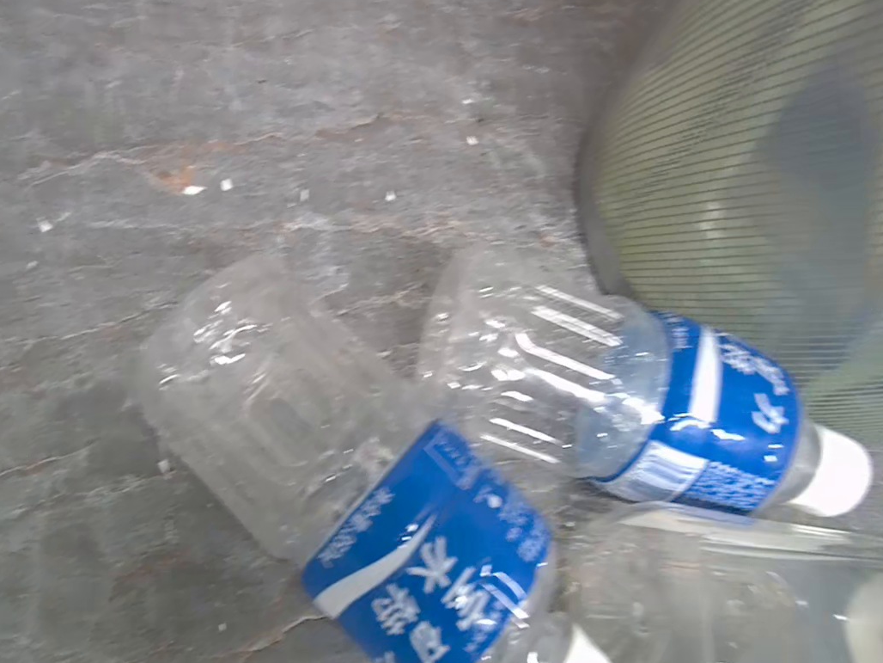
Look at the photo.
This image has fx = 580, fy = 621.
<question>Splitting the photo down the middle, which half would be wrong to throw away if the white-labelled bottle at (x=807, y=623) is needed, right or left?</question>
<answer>right</answer>
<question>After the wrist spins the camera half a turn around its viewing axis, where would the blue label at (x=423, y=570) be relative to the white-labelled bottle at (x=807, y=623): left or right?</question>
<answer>right</answer>
